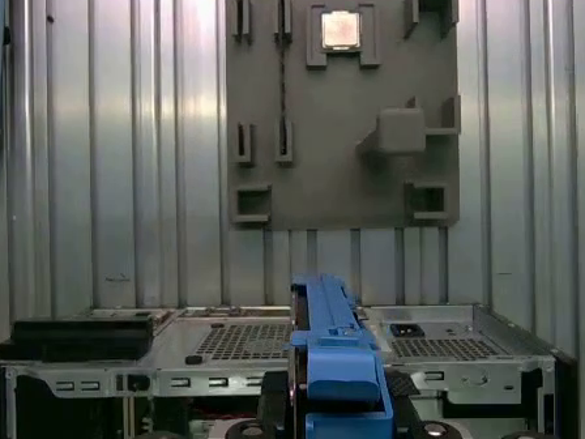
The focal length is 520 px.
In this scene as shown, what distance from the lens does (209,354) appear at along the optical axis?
333 millimetres

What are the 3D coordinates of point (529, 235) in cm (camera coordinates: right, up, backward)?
(21.5, -1.5, -46.6)

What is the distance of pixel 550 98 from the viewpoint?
464 mm

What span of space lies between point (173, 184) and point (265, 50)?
14.8 cm

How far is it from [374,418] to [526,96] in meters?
0.42

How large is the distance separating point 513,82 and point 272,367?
0.34m

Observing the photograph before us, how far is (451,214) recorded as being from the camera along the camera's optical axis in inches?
18.17

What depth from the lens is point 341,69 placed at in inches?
17.97

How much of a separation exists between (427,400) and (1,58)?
0.43 meters

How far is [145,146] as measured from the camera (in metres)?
0.47

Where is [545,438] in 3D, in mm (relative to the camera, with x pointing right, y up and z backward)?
(55, -48, -113)

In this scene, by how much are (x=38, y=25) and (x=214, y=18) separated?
0.16m

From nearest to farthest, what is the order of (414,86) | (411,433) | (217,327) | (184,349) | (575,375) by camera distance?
(411,433), (575,375), (184,349), (217,327), (414,86)

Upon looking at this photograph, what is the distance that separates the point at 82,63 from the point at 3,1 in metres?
0.08

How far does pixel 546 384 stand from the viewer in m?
0.30

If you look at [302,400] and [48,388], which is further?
[48,388]

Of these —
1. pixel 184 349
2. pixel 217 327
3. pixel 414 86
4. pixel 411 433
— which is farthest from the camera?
pixel 414 86

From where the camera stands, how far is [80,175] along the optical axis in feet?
1.57

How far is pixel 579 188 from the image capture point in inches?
18.21

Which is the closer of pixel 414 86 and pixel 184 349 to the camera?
pixel 184 349

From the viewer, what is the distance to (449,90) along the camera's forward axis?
0.46 meters

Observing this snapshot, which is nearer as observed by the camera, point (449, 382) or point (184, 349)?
point (449, 382)

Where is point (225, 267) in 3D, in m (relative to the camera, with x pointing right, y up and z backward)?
(-0.061, -0.043, -0.479)
